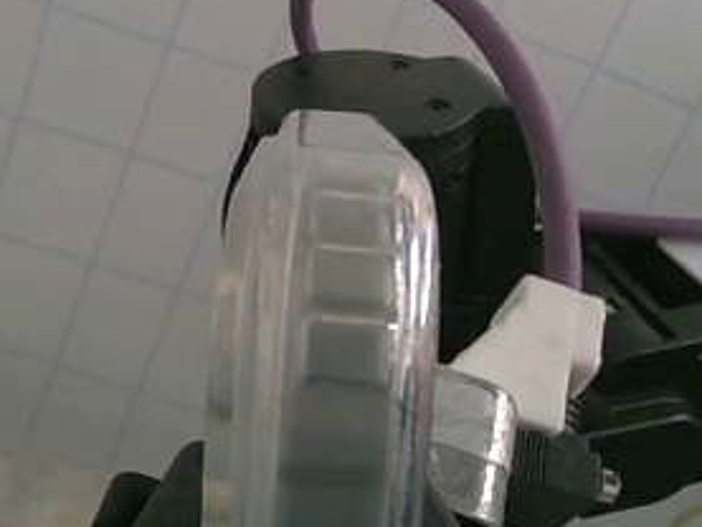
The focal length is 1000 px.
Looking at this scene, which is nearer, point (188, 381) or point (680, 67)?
point (680, 67)

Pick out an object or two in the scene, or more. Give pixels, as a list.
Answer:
- clear plastic case [323, 401]

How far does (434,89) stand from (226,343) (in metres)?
0.20

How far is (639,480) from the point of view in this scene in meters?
0.28

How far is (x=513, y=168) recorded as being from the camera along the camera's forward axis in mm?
255

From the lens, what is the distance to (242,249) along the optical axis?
75mm

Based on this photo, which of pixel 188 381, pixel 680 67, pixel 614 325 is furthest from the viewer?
pixel 188 381

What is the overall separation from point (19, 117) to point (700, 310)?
1.581 feet

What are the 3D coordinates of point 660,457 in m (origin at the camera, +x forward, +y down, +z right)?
(0.281, 0.051, 0.083)

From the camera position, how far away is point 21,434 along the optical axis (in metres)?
0.75

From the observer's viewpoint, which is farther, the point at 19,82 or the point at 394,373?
the point at 19,82

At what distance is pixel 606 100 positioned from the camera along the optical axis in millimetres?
683

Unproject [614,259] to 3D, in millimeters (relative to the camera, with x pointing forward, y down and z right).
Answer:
(323, -2, 83)

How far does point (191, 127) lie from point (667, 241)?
1.307 feet

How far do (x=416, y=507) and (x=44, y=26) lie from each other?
599 mm

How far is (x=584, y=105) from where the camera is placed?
683 millimetres

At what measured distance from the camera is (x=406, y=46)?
0.65 m

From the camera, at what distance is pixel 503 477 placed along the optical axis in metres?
0.16
